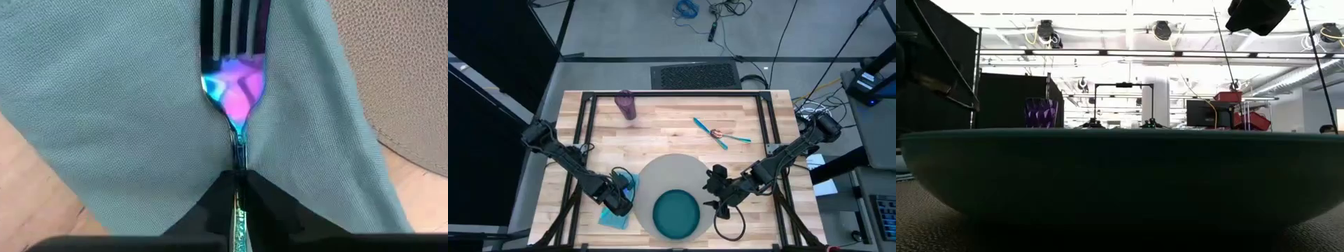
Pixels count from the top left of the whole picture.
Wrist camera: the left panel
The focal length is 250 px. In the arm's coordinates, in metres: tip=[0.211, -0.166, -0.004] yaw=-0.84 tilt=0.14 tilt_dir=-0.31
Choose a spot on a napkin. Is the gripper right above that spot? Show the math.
Napkin: at (120, 112)
Where the gripper would land: (237, 179)
Error right in the picture ≈ -0.048 m
Error up in the picture ≈ 0.031 m
Picture right, in the arm's axes = (cos(yaw), sin(yaw)) = (cos(-0.84), sin(-0.84)) = (0.667, -0.745)
Picture up, in the arm's axes = (-sin(yaw), cos(yaw)) = (0.745, 0.667)
Move = error right * picture right + error up * picture up = -0.048 * (0.667, -0.745) + 0.031 * (0.745, 0.667) = (-0.009, 0.056) m
New position = tip + move = (0.211, -0.166) + (-0.009, 0.056) = (0.202, -0.110) m
Distance to move = sqrt((-0.009)^2 + 0.056^2) = 0.057 m
Lined up (within 0.02 m)? 0.057 >= 0.02, so no
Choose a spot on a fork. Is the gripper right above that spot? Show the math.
Fork: at (233, 81)
Where the gripper would land: (237, 179)
Error right in the picture ≈ -0.003 m
Error up in the picture ≈ 0.043 m
Picture right, in the arm's axes = (cos(yaw), sin(yaw)) = (cos(-0.84), sin(-0.84)) = (0.667, -0.745)
Picture up, in the arm's axes = (-sin(yaw), cos(yaw)) = (0.745, 0.667)
Move = error right * picture right + error up * picture up = -0.003 * (0.667, -0.745) + 0.043 * (0.745, 0.667) = (0.030, 0.031) m
New position = tip + move = (0.211, -0.166) + (0.030, 0.031) = (0.241, -0.135) m
Distance to move = sqrt(0.030^2 + 0.031^2) = 0.043 m
Lined up (within 0.02 m)? 0.043 >= 0.02, so no
